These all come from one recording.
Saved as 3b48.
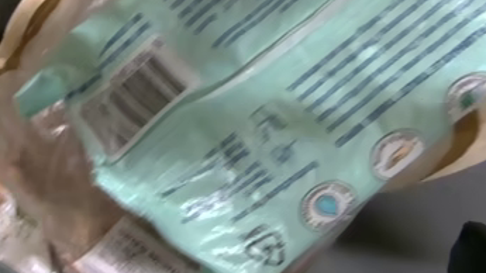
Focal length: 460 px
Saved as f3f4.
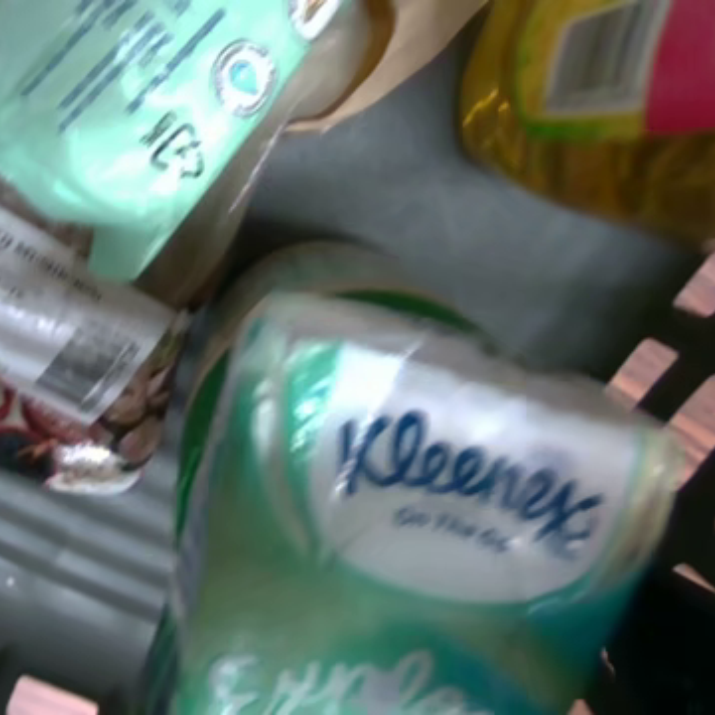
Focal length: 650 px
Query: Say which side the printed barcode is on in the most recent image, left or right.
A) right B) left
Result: B
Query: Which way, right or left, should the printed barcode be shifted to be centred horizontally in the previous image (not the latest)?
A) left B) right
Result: B
